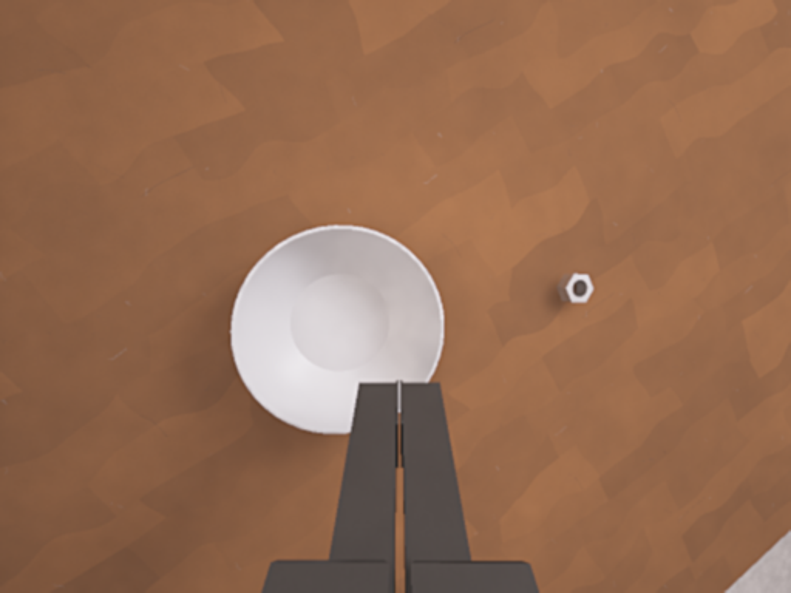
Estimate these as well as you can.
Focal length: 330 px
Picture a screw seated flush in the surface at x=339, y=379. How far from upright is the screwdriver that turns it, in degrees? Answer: 32°
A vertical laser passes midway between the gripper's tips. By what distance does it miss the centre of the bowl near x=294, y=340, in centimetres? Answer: 3 cm
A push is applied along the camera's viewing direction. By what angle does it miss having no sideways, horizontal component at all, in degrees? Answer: 13°
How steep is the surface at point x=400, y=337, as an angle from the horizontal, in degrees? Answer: 36°
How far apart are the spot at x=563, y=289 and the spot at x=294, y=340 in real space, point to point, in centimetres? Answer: 15 cm
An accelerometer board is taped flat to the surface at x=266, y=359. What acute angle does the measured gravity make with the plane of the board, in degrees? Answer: 43°
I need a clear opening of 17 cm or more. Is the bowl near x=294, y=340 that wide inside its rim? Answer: no
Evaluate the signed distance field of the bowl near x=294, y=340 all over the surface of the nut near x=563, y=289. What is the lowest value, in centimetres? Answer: 9 cm
